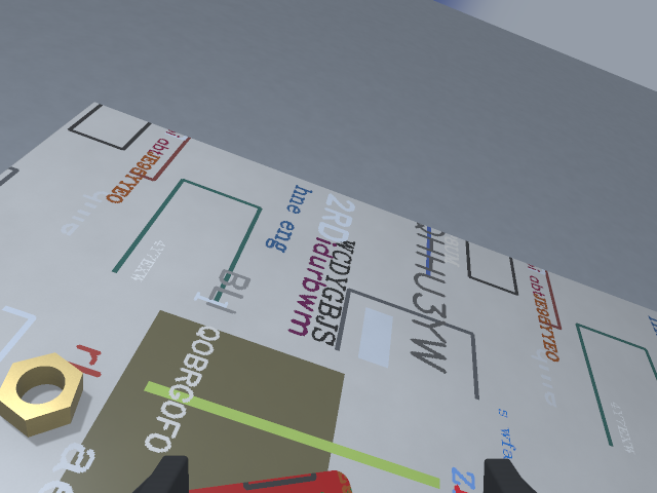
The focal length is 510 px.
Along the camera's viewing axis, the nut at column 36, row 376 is 25.3 centimetres out.
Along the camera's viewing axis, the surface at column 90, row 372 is 27.3 centimetres out.
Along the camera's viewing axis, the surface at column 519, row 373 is 37.4 centimetres out.
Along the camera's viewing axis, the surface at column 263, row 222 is 40.5 centimetres out.
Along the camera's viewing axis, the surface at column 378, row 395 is 32.0 centimetres out.
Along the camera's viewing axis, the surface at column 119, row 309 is 30.6 centimetres out.
